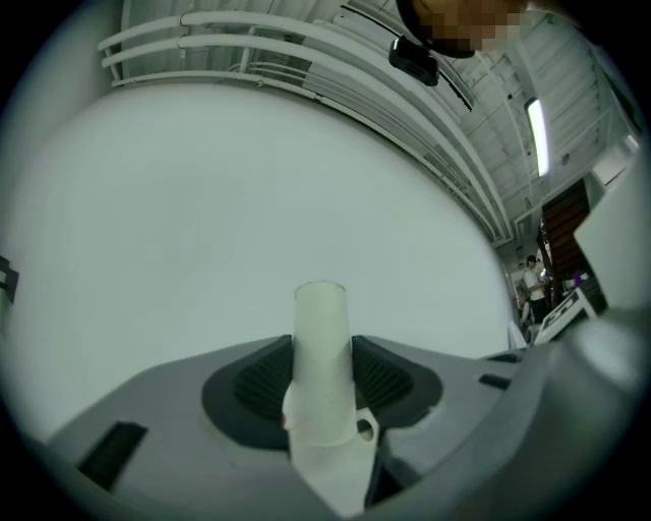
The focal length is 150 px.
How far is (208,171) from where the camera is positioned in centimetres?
31.0

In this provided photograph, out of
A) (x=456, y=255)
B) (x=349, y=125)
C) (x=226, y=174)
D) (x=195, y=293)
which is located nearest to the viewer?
(x=195, y=293)

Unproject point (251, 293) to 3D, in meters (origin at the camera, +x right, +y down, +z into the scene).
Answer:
(-0.134, 0.061, 0.261)

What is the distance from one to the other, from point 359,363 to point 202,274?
0.941 feet

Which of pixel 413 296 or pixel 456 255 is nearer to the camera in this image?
pixel 413 296

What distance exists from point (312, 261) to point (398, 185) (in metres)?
0.705

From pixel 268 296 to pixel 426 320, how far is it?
484 mm

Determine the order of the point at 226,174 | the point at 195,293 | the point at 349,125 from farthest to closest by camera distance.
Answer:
the point at 349,125 → the point at 226,174 → the point at 195,293

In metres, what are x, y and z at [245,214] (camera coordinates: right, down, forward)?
(-0.179, -0.104, 0.314)

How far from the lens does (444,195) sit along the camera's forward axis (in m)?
1.221

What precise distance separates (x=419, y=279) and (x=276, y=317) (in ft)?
1.578

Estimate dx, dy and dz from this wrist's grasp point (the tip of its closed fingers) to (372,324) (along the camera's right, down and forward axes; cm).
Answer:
(10.5, 9.9, 23.1)

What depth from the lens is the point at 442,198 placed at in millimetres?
1136

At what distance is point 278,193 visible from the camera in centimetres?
37.3

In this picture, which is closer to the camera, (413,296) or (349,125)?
(413,296)

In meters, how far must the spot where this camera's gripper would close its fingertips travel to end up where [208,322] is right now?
0.234

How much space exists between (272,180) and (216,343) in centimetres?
40.1

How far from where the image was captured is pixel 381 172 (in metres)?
0.713

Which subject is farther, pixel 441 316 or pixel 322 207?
pixel 441 316

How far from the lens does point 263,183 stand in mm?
367

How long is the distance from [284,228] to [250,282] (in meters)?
0.144

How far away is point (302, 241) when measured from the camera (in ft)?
1.143

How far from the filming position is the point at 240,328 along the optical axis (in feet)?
0.758

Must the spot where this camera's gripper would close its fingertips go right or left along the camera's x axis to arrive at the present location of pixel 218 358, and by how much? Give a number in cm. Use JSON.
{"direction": "left", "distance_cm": 6.4}

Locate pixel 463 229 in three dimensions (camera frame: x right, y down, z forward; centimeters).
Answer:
(126.3, -28.3, 111.4)

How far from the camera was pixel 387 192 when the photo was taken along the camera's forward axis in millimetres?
635

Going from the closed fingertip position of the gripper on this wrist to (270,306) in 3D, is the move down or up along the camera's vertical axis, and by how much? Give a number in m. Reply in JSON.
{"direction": "down", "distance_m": 0.032}
